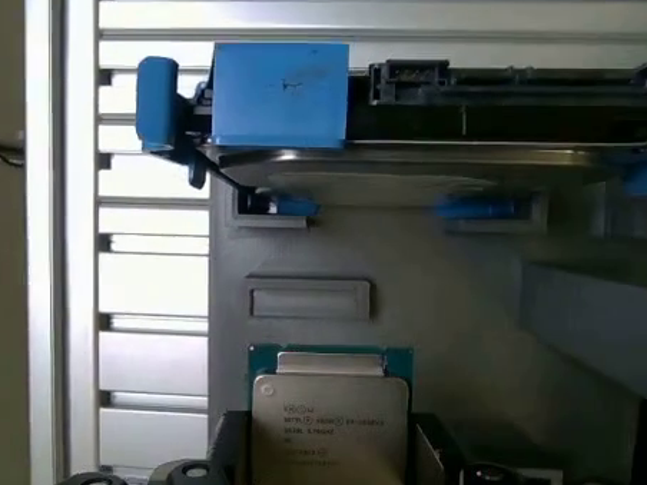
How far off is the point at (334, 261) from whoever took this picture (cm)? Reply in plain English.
About 25.7cm from the camera.

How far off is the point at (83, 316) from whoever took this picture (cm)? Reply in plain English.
About 26.4cm from the camera.

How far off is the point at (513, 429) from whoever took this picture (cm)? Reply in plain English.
About 26.0cm from the camera.

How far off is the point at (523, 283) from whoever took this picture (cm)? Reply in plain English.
About 25.6cm from the camera.

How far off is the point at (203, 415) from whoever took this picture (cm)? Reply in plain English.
About 26.6cm from the camera.

